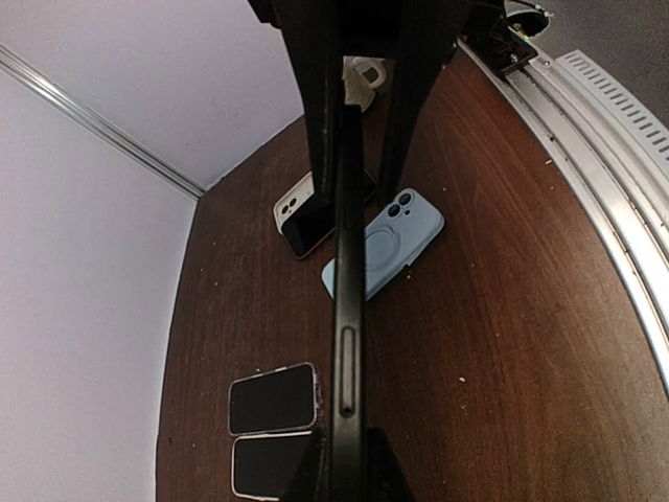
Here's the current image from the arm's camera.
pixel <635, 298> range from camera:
20.8 centimetres
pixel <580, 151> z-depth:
28.6 centimetres
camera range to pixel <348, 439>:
6.8 centimetres
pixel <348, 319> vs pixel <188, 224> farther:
Pixel <188, 224>
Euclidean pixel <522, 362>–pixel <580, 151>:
21.6 centimetres
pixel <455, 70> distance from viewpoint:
46.0 centimetres
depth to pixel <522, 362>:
24.9 centimetres
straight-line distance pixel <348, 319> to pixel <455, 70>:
51.1 centimetres
